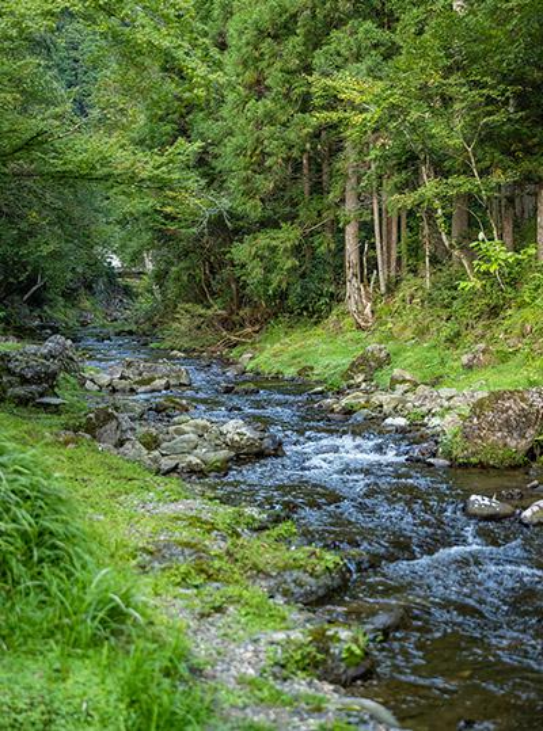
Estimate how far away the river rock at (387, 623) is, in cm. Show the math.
Edges: (367, 635), (404, 608)
Actual size ≈ 36.8 cm
Size in pixels = √((404 - 367)² + (635 - 608)²) = 46 px
Focal length ≈ 670 px
Distance from the camera = focal length × actual size / size in pixels = 670 × 36.8 / 46 = 536.0 cm
